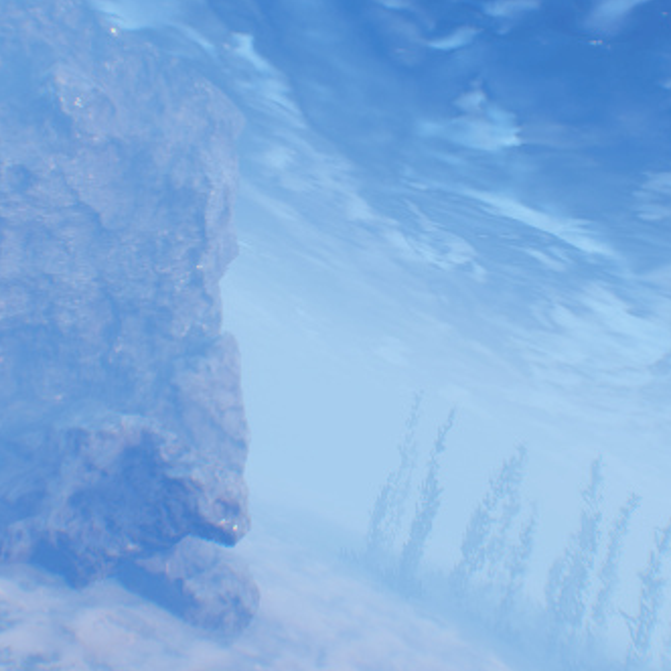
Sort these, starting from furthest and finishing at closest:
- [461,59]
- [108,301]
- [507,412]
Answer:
[507,412], [108,301], [461,59]

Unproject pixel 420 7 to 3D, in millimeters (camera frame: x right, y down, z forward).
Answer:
(1740, -6696, 12247)

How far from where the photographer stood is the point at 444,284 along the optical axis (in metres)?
30.1

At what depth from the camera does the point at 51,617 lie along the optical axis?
11.7m

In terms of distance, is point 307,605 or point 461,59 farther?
point 307,605

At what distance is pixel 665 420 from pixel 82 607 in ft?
116

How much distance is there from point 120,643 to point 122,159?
11.9 metres

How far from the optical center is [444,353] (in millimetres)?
46143

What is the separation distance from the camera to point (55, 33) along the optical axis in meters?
17.7

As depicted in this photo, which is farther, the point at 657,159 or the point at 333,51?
the point at 333,51

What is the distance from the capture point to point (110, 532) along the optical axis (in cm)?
1360

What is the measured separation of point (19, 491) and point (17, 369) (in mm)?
3973

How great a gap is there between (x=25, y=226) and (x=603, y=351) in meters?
24.8

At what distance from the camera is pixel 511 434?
76325 millimetres

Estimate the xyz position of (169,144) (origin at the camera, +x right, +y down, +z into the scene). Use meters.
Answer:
(-4.76, -5.59, 18.33)

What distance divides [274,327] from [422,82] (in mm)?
55877

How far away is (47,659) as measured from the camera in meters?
10.3

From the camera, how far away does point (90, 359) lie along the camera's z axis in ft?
57.3

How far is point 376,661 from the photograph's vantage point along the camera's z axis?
667 inches

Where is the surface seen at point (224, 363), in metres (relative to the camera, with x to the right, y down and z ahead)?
(-3.06, 0.64, 18.66)

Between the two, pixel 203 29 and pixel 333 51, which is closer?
pixel 333 51

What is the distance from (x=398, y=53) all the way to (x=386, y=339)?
36693mm

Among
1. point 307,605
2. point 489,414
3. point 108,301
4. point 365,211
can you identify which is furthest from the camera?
point 489,414
